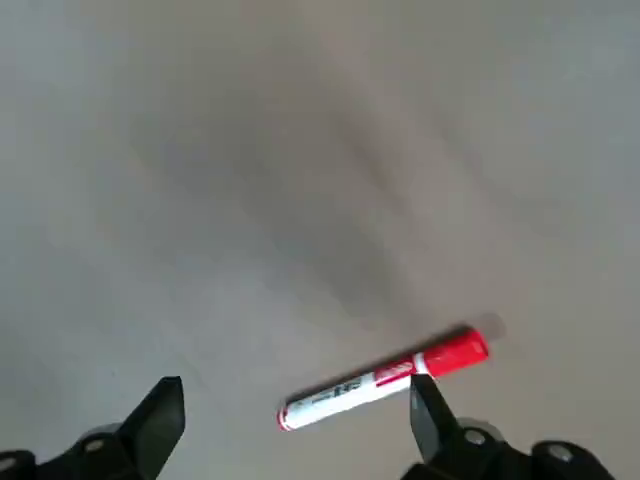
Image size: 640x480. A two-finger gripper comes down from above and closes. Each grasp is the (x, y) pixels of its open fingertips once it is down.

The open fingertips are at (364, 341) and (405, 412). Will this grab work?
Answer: Yes

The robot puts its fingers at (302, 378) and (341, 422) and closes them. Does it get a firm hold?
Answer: Yes

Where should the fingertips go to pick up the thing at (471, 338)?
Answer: [[349, 349], [387, 416]]

